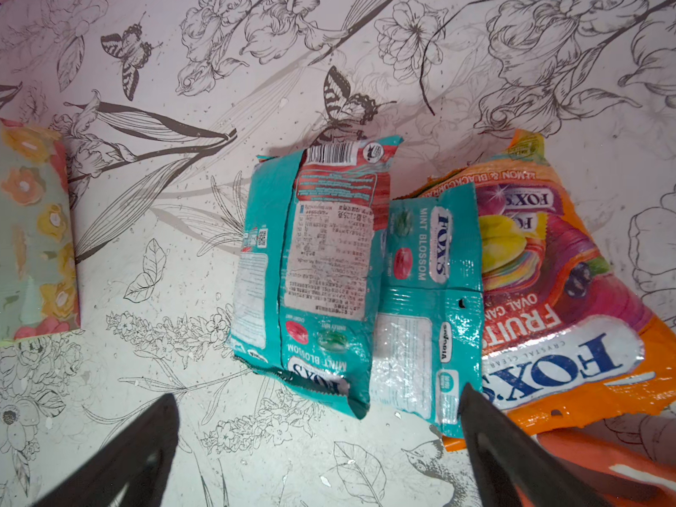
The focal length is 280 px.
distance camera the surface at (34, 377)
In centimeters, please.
Roughly 30.1 centimeters from the viewpoint.
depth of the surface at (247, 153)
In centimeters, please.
Depth: 25.7 centimeters.
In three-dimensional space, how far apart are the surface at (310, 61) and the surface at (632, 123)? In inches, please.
9.2 inches or so.
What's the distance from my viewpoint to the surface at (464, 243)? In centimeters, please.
It's about 16.9 centimeters away.
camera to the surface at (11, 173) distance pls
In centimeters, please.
I'd say 23.5 centimeters.
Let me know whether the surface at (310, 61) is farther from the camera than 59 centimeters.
no
